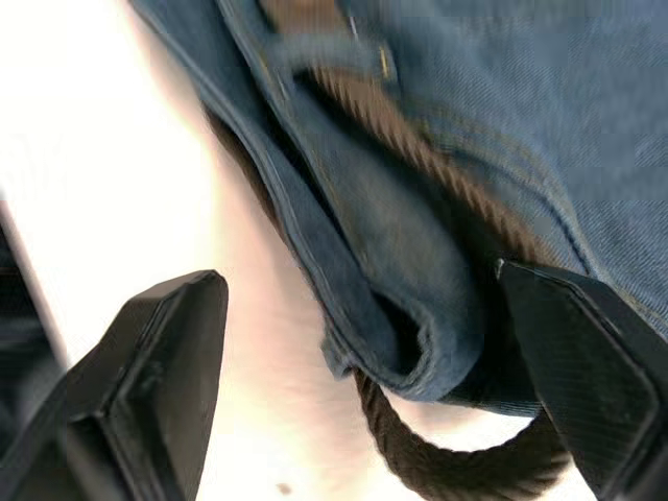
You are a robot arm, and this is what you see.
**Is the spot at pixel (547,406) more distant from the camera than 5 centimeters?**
Yes.

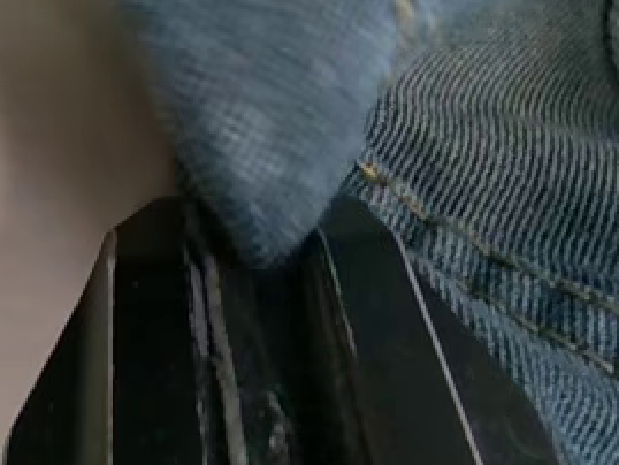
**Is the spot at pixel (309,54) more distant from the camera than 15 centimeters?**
No.

